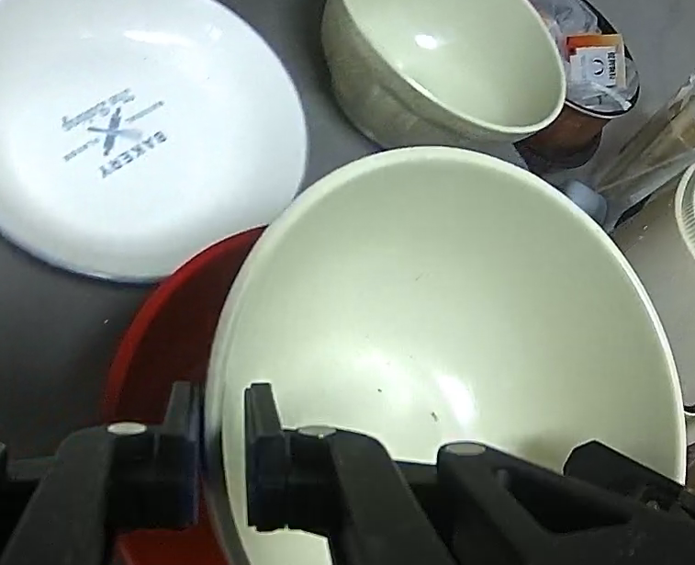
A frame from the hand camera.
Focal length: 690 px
Point (222, 62) is at a depth of 332mm.
The depth of point (229, 281) is 234mm.
Of point (192, 115) and point (689, 101), the one farther from the camera is point (689, 101).
The z-distance from the camera to point (25, 133) is 280mm.
The direct distance between point (689, 101) and point (222, 62) works out to 611mm.
